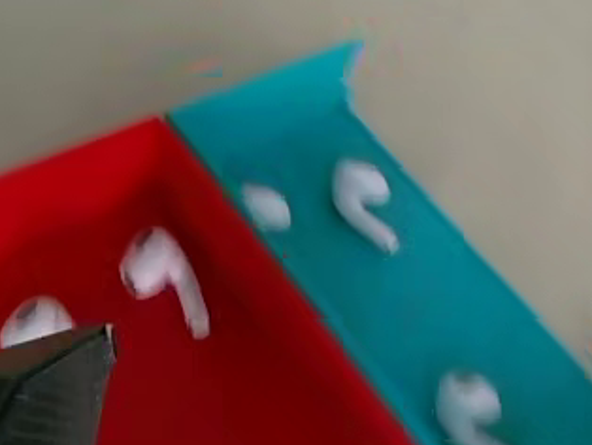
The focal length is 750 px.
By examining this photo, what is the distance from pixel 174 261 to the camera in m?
0.23

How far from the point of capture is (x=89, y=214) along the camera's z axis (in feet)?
0.78

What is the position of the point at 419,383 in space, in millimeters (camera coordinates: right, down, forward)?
(38, 50, 228)

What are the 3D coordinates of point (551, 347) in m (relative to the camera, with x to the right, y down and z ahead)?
(0.085, 0.042, 0.246)

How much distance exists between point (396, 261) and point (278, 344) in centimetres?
5.6

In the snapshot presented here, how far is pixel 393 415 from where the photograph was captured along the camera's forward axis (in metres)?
0.19

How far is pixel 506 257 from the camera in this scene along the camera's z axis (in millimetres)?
268

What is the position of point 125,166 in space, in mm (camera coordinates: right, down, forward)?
(-51, -16, 233)

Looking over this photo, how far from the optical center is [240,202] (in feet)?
0.73

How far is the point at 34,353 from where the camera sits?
0.09 m

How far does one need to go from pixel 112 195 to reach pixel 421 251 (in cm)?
10.5

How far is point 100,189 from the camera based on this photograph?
233 millimetres

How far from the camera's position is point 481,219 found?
0.28m

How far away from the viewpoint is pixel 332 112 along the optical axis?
290 millimetres
